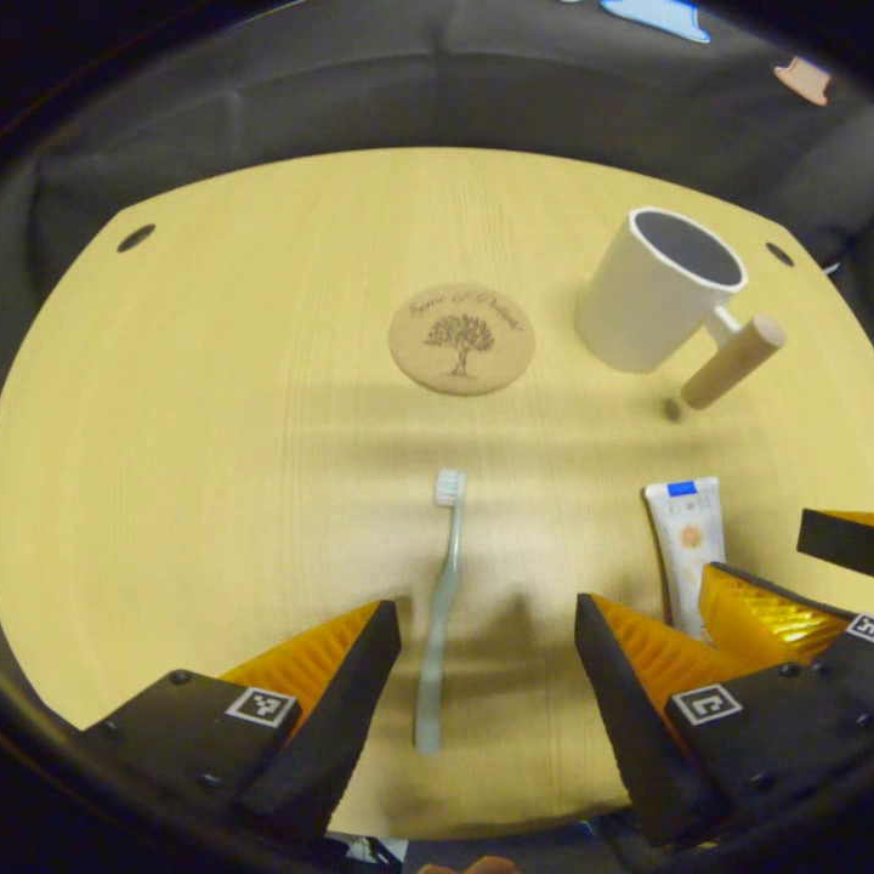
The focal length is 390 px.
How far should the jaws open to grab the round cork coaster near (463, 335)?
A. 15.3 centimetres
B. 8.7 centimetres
B. 8.7 centimetres
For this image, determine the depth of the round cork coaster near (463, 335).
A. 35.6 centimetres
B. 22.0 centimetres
B. 22.0 centimetres
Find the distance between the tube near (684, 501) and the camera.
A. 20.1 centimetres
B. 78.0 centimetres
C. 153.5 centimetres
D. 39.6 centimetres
A. 20.1 centimetres
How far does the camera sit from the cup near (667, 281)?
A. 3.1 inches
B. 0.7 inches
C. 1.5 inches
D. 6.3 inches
D. 6.3 inches
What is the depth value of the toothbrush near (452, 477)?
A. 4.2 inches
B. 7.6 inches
B. 7.6 inches
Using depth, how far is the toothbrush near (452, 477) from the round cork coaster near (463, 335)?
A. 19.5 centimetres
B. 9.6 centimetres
B. 9.6 centimetres
